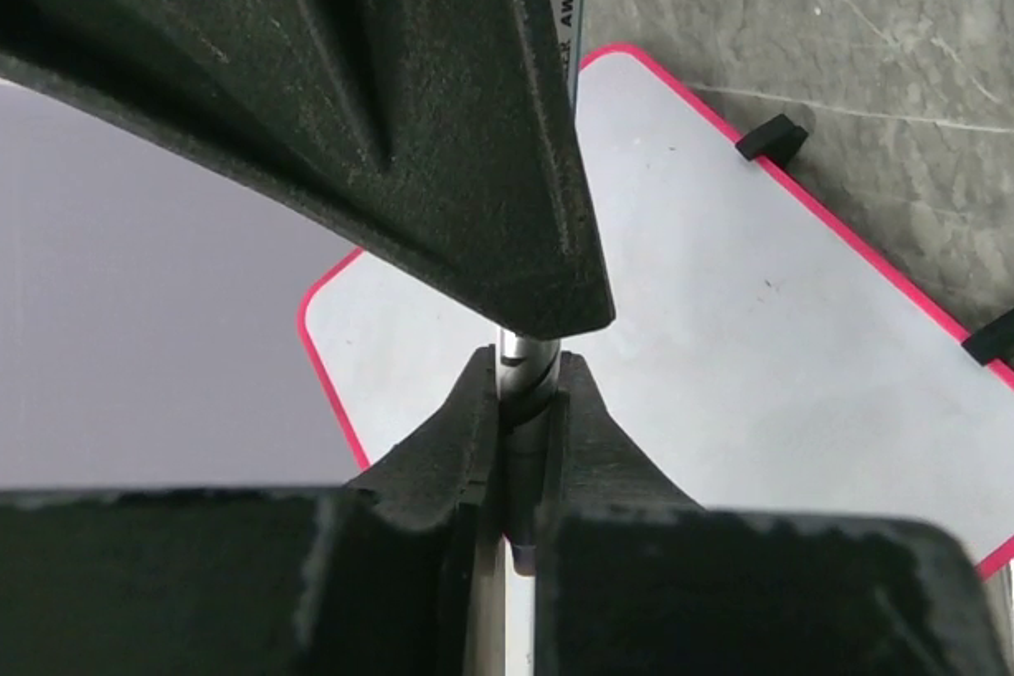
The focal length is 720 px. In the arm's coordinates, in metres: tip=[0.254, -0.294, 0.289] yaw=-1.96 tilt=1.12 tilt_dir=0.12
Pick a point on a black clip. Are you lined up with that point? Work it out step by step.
Black clip: at (1003, 331)
Spot straight below the gripper: (941, 333)
Error right in the picture ≈ 0.023 m
Error up in the picture ≈ 0.002 m
Picture right, in the arm's axes = (cos(yaw), sin(yaw)) = (cos(-1.96), sin(-1.96)) = (-0.379, -0.925)
Picture up, in the arm's axes = (-sin(yaw), cos(yaw)) = (0.925, -0.379)
Move = error right · picture right + error up · picture up = 0.023 · (-0.379, -0.925) + 0.002 · (0.925, -0.379) = (-0.007, -0.022) m
Goal = tip + move = (0.254, -0.294) + (-0.007, -0.022) = (0.247, -0.316) m
Length of the move = √((-0.007)² + (-0.022)²) = 0.023 m
Lined up (within 0.02 m)? 0.023 ≥ 0.02, so no
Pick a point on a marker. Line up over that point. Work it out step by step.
Marker: at (529, 379)
Spot straight below the gripper: (941, 333)
Error right in the picture ≈ 0.027 m (measured in the arm's xy plane; from this camera angle, the point appears left of the landing spot)
Error up in the picture ≈ 0.002 m
Picture right, in the arm's axes = (cos(yaw), sin(yaw)) = (cos(-1.96), sin(-1.96)) = (-0.379, -0.925)
Picture up, in the arm's axes = (-sin(yaw), cos(yaw)) = (0.925, -0.379)
Move = error right · picture right + error up · picture up = 0.027 · (-0.379, -0.925) + 0.002 · (0.925, -0.379) = (-0.008, -0.026) m
Goal = tip + move = (0.254, -0.294) + (-0.008, -0.026) = (0.246, -0.320) m
Length of the move = √((-0.008)² + (-0.026)²) = 0.027 m
Lined up already (within 0.02 m)? 0.027 ≥ 0.02, so no
